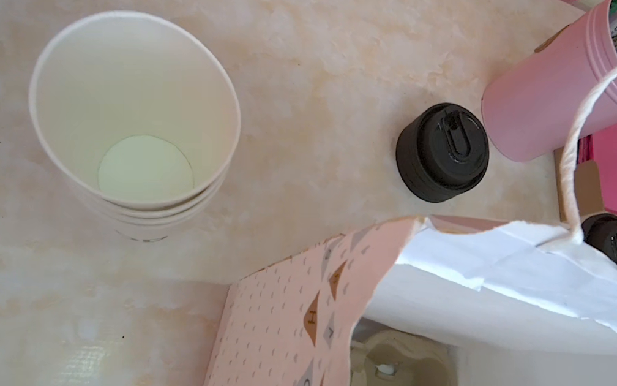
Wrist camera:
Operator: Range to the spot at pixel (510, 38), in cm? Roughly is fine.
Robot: 56 cm.
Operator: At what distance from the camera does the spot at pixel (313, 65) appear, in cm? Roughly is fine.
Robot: 43 cm.
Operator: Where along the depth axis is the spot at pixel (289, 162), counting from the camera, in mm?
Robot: 396 mm.
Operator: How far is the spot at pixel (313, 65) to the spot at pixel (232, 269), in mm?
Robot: 211 mm.
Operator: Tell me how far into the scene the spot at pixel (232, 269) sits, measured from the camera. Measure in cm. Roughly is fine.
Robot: 35 cm.
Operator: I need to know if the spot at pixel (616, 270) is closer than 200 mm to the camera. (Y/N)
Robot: Y.
